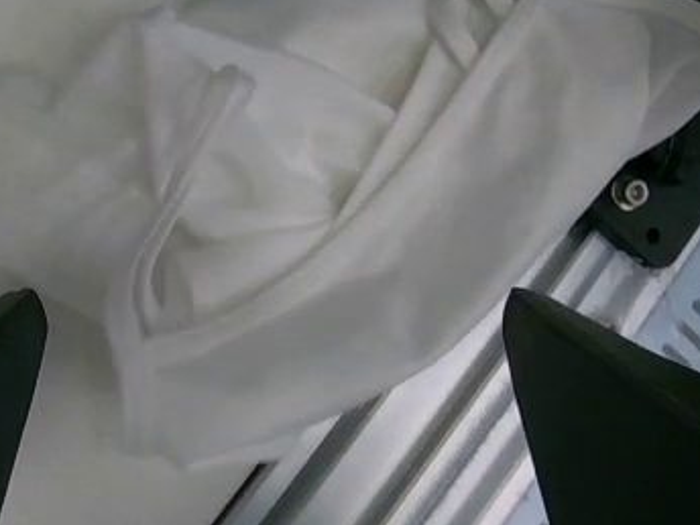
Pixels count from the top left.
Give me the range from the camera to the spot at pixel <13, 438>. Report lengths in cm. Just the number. 13.3
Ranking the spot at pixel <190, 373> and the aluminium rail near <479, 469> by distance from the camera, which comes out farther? aluminium rail near <479, 469>
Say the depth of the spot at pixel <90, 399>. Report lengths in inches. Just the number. 10.7
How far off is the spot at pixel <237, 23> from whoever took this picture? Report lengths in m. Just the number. 0.258
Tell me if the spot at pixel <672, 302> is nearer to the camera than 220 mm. no
